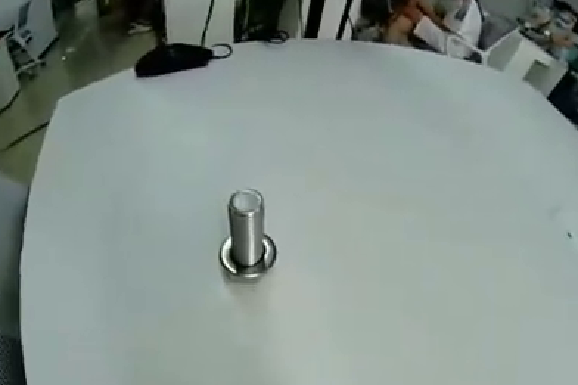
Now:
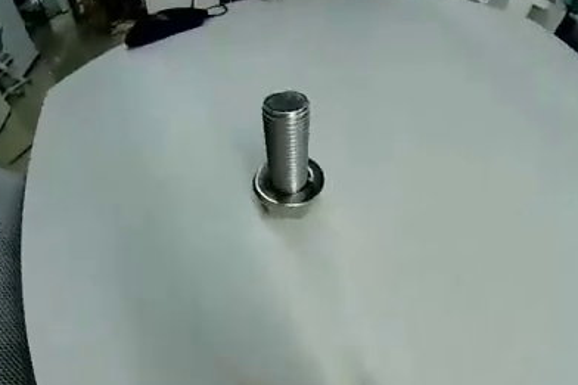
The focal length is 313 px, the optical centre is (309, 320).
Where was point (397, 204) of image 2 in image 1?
[338, 278]
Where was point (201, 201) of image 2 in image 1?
[178, 255]
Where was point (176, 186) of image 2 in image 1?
[159, 237]
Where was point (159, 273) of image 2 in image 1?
[139, 313]
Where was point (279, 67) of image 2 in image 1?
[265, 125]
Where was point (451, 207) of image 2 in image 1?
[386, 283]
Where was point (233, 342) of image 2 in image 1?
[190, 378]
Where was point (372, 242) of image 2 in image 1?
[309, 310]
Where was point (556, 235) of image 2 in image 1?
[487, 310]
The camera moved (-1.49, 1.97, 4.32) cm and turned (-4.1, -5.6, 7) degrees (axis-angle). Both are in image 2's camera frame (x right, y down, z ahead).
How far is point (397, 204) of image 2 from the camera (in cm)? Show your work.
Match in image 1: (338, 278)
Lens distortion: too large to triangulate
Estimated depth ~ 16.9 cm
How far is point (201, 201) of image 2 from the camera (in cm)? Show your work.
Match in image 1: (178, 255)
Lens distortion: too large to triangulate
Estimated depth ~ 16.8 cm
